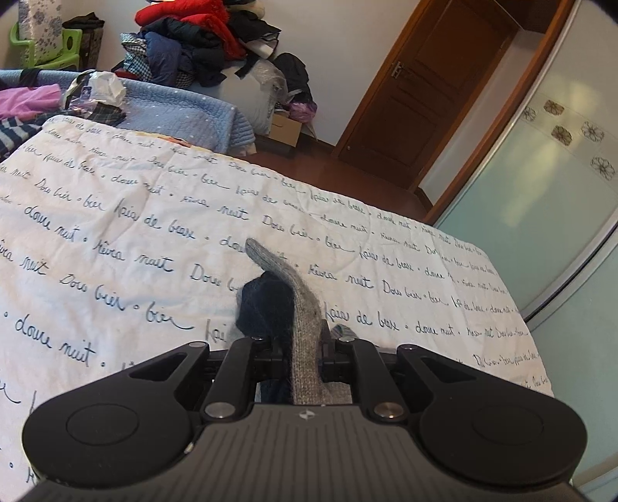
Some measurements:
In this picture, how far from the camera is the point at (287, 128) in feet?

5.9

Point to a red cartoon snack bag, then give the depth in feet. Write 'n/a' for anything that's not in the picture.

n/a

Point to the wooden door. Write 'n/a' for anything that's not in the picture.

(433, 89)

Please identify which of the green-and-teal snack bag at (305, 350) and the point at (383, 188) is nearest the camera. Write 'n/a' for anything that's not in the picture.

n/a

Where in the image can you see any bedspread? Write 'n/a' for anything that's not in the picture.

(116, 232)

